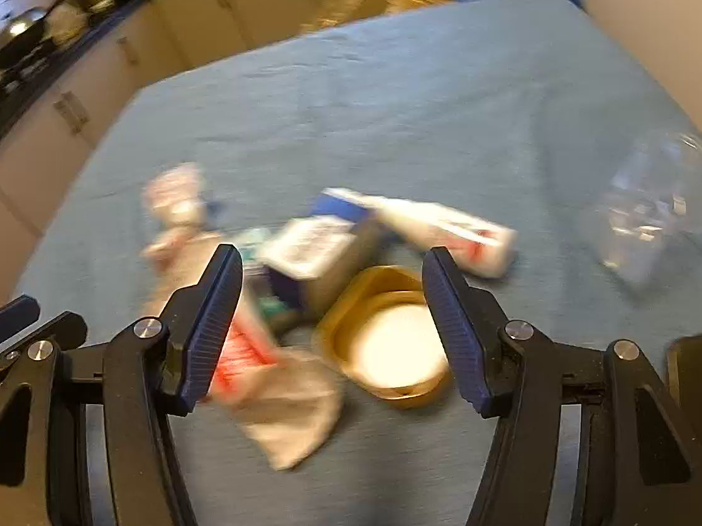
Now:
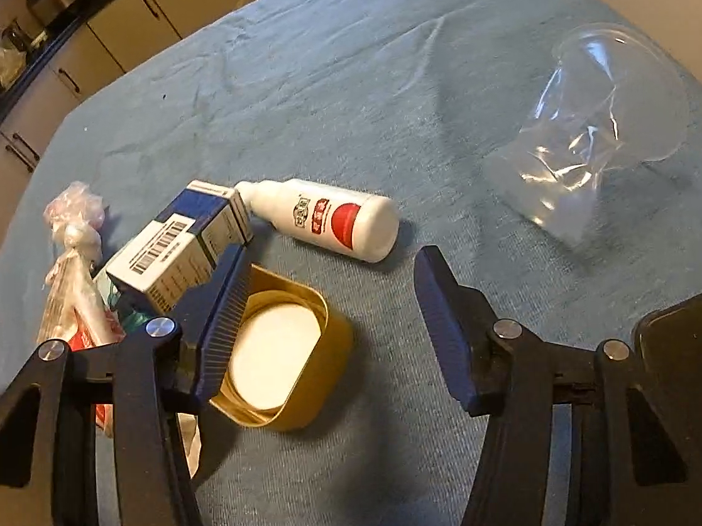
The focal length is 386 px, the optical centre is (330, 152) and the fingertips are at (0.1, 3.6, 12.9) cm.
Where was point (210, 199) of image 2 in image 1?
[350, 207]
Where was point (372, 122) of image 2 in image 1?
[482, 165]
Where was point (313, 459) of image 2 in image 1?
[431, 431]
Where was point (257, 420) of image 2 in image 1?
[392, 395]
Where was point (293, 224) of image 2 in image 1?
[423, 239]
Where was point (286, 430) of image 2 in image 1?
[408, 407]
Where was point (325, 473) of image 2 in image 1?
[441, 444]
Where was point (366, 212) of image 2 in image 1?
[496, 239]
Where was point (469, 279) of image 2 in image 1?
[556, 301]
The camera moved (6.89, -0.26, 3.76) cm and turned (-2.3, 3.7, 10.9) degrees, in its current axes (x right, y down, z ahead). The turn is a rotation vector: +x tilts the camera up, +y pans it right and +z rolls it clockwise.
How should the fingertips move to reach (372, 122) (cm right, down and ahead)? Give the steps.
Match in image 1: (482, 165)
Lens distortion: too large to triangulate
Depth by eye ≈ 24.1 cm
Right of the camera = (x - centre x) × depth / focal length = (372 - 330) × 24.1 / 386 = 2.6 cm
Down from the camera = (y - centre y) × depth / focal length = (122 - 152) × 24.1 / 386 = -1.9 cm
Offset = (right, down, depth) - fingertips = (2.6, -1.9, 24.1) - (0.1, 3.6, 12.9) = (2.5, -5.5, 11.2) cm
Is that point where the fingertips would close? no
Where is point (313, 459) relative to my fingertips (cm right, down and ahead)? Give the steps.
Match in image 1: (431, 431)
Lens distortion: too large to triangulate
Depth by eye ≈ 12.1 cm
Right of the camera ≈ -0.7 cm
Down from the camera ≈ 12.6 cm
Offset = (right, down, depth) - fingertips = (-0.7, 12.6, 12.1) - (0.1, 3.6, 12.9) = (-0.8, 9.0, -0.8) cm
Is that point where the fingertips would close? no
